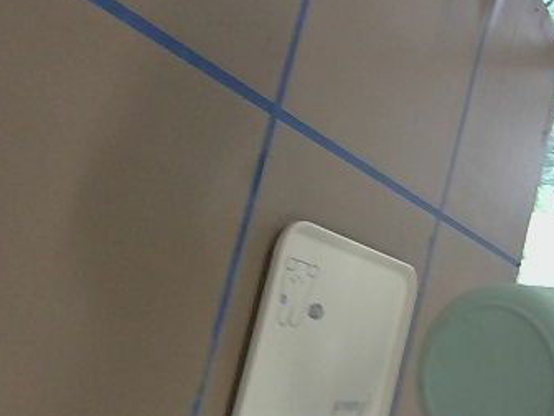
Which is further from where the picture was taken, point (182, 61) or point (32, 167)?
point (182, 61)

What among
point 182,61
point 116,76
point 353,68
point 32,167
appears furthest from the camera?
point 353,68

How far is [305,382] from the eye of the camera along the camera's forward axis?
30.98 inches

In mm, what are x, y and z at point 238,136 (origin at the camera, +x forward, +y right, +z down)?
(637, -32, -59)

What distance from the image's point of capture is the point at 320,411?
2.686 feet

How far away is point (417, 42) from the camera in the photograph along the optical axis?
86.3 cm

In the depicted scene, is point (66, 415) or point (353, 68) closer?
point (66, 415)

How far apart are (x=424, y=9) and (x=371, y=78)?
5.14 inches

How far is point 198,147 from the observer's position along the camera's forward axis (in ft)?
1.97

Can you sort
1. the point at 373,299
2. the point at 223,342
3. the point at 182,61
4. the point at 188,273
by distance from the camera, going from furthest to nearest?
the point at 373,299, the point at 223,342, the point at 188,273, the point at 182,61

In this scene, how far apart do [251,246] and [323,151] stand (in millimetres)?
130

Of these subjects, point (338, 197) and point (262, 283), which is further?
point (338, 197)

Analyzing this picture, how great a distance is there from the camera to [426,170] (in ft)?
3.07

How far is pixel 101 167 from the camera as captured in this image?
527 millimetres

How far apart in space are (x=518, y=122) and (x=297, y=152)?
59.6cm

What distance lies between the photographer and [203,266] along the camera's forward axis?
2.066 feet

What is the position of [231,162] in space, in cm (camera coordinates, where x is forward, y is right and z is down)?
(63.5, -3.7, -3.7)

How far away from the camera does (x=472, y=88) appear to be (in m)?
1.01

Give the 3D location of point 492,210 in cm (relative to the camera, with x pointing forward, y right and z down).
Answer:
(114.8, 32.8, 0.4)

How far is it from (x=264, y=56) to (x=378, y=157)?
23.5cm

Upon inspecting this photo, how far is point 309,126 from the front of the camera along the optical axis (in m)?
0.72

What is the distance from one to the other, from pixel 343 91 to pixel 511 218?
588 millimetres

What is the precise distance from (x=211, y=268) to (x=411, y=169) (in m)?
0.35
